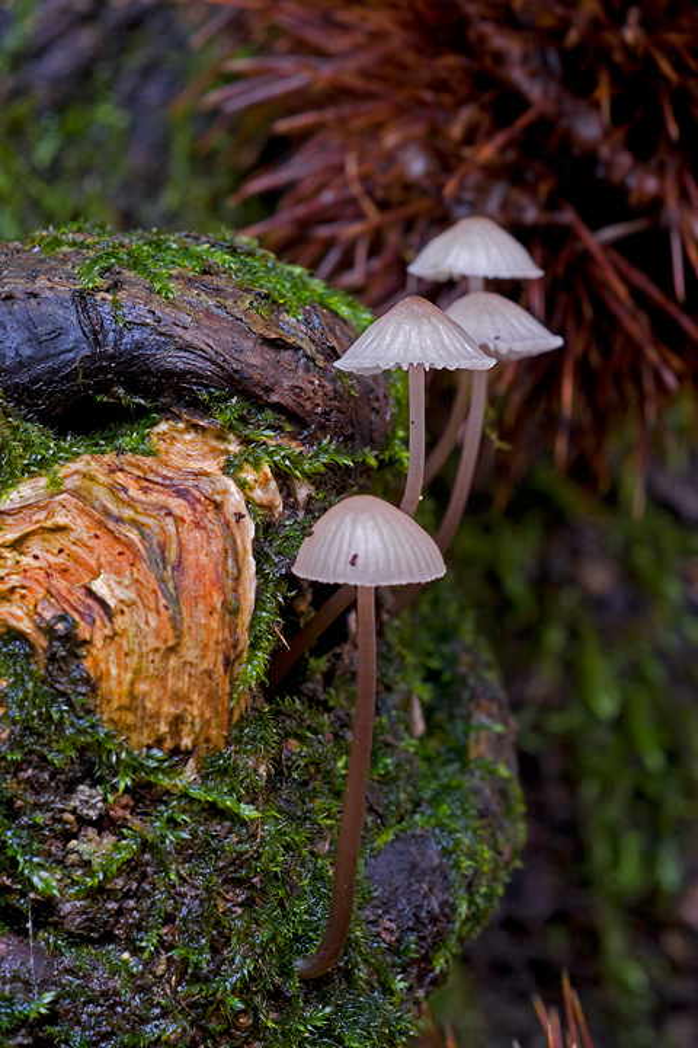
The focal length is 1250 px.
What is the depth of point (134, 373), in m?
0.141
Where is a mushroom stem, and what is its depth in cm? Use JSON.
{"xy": [352, 802], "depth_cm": 13.3}
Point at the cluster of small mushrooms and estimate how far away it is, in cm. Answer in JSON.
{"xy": [391, 532], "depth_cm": 12.5}
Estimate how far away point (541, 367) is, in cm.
19.3
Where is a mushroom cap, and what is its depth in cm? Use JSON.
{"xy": [413, 341], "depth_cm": 13.2}
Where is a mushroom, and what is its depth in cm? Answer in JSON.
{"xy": [359, 565], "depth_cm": 12.3}
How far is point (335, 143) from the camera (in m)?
0.193
